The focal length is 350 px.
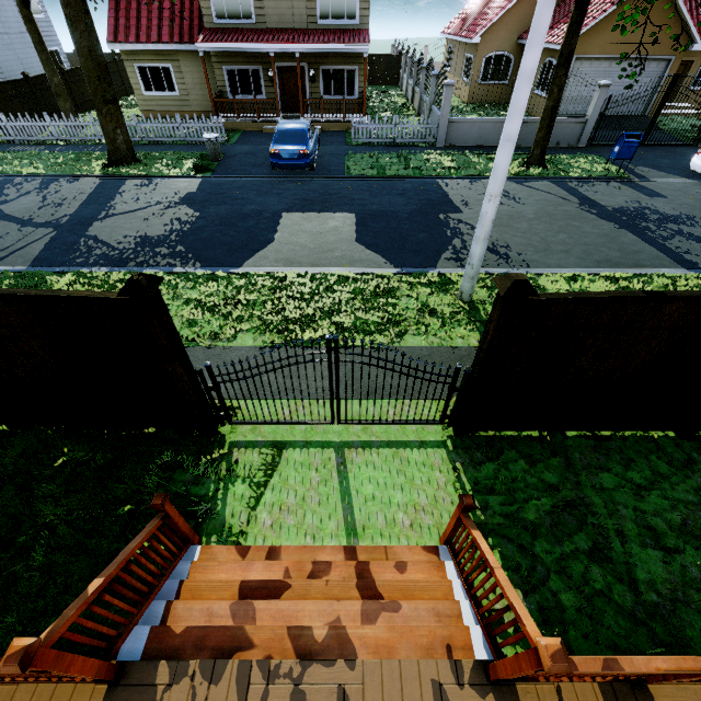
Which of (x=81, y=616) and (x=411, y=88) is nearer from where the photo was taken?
(x=81, y=616)

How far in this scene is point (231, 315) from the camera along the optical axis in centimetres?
731

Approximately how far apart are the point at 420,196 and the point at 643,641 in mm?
12213

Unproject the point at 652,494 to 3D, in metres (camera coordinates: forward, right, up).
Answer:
(4.50, 3.87, -1.85)

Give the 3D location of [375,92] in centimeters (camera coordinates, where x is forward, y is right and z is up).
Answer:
(2691, 189, 1980)

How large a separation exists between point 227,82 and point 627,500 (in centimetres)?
2373

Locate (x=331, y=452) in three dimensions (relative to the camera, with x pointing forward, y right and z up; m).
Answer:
(4.94, -0.27, -1.44)

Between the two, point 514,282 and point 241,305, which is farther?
point 241,305

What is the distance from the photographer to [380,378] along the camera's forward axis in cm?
602

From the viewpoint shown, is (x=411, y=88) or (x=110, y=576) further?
(x=411, y=88)

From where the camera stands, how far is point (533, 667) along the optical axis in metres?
2.00

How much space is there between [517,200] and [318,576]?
42.4 feet

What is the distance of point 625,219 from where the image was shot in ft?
36.2

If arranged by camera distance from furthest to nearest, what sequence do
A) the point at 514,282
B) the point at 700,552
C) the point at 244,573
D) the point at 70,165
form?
the point at 70,165 > the point at 700,552 > the point at 244,573 > the point at 514,282

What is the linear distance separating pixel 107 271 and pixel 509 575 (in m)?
10.1

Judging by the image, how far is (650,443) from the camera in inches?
200

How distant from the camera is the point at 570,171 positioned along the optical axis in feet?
46.9

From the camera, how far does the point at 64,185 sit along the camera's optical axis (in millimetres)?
13023

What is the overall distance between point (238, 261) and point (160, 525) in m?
7.17

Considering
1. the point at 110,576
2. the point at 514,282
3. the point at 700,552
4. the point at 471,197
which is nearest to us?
the point at 110,576

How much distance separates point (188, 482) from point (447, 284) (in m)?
6.59

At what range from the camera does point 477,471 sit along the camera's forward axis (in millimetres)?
4734

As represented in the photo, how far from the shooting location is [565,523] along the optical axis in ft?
13.9
